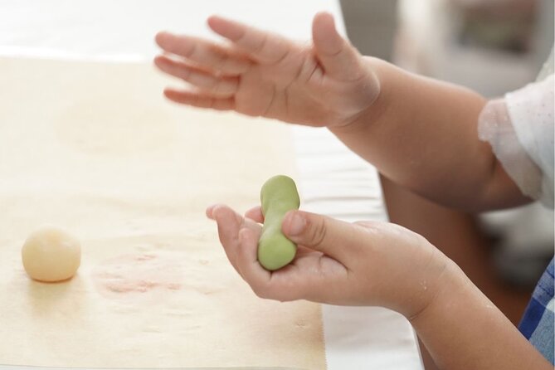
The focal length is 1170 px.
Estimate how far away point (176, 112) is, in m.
0.80
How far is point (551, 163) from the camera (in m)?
0.76
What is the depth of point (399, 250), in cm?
61.8
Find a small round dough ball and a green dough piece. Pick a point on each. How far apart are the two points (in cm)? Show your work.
Small round dough ball: at (51, 255), depth ≈ 61.4 cm
Green dough piece: at (273, 219), depth ≈ 61.1 cm
Difference in the image plane ≈ 11.8 cm
Depth difference = 61.4 − 61.1 = 0.3 cm
Total distance = √(difference in the image plane² + depth difference²) = √(11.8² + 0.3²) = 11.8 cm
